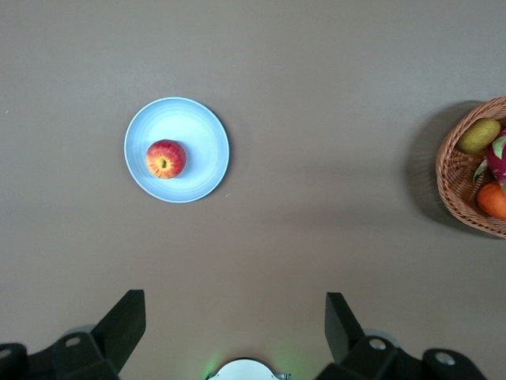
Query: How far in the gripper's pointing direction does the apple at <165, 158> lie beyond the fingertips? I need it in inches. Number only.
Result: 15.1
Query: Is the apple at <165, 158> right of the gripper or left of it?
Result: left
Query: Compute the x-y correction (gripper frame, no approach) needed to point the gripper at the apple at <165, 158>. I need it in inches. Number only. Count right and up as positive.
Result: (-5.8, 3.5)
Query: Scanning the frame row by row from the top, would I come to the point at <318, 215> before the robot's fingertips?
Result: yes
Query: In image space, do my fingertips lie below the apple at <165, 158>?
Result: yes
